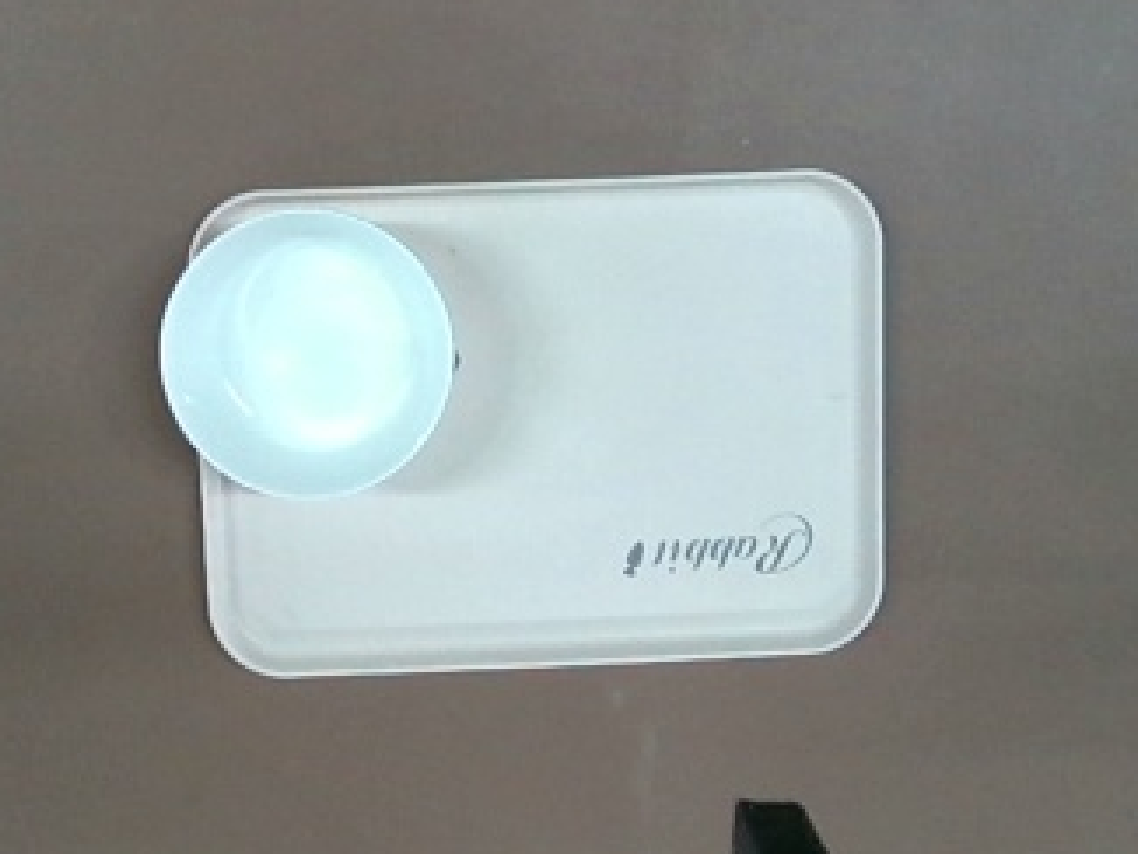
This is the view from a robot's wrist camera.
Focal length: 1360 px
Quick one: depth of the bowl? Tell me briefly. The bowl sits about 58.6 cm away.
The bowl — how wide is it in reality? Tell me briefly. That'd be about 12.0 cm.
